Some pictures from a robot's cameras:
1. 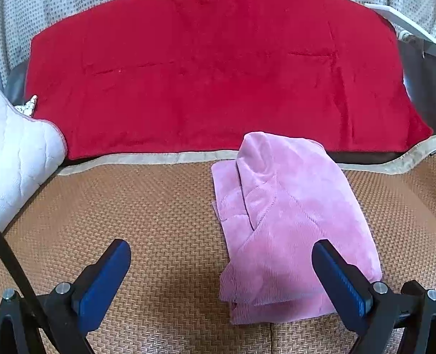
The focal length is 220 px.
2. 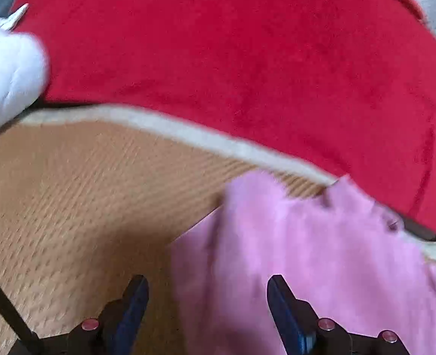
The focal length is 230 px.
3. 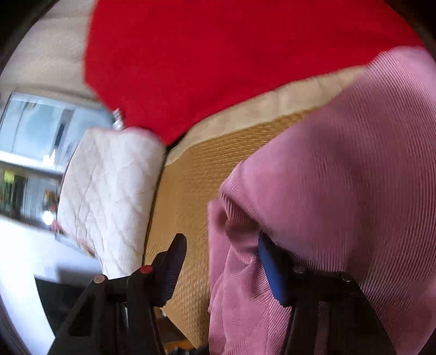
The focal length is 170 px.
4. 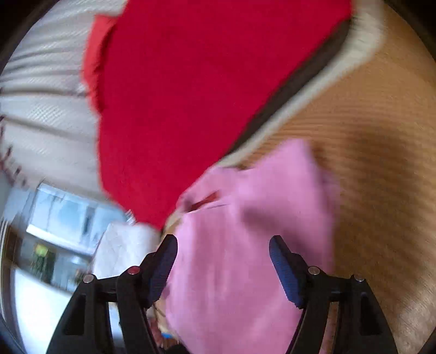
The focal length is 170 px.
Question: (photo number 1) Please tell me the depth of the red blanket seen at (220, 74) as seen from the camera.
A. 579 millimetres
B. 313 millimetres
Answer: A.

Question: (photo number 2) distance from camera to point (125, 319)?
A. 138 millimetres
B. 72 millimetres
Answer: B.

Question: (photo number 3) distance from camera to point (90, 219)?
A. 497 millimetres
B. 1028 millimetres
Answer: A.

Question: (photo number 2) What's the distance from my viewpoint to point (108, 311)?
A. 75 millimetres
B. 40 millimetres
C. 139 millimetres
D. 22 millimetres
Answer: A.

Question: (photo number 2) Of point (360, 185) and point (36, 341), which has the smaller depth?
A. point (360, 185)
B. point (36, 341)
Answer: B.

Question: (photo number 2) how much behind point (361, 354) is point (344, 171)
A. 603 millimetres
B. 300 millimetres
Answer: B.

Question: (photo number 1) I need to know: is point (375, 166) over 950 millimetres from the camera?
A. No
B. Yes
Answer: A.

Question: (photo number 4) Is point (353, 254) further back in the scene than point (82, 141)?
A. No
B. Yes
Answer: A.

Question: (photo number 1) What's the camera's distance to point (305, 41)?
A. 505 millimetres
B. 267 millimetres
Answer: A.

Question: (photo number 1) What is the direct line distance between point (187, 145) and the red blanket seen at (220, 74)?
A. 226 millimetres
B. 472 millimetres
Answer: A.

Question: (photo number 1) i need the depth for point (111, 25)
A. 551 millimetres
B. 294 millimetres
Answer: A.

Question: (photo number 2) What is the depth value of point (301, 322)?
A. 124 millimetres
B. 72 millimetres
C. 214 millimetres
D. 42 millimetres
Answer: B.

